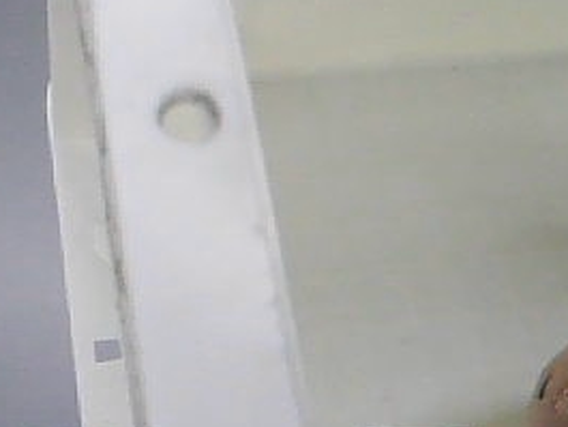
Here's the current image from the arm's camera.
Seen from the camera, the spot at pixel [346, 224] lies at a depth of 0.34 m.
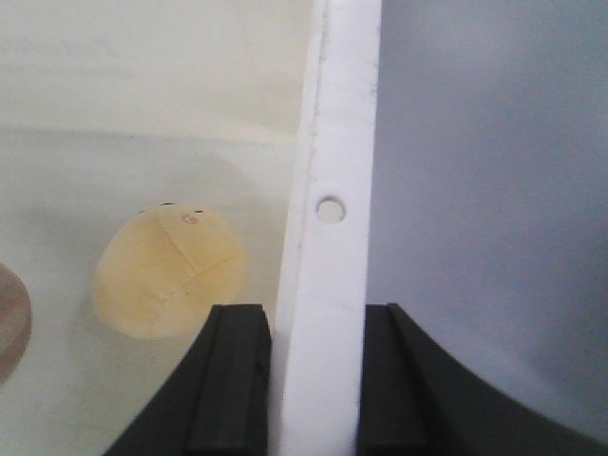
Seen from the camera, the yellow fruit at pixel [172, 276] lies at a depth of 0.25 m.
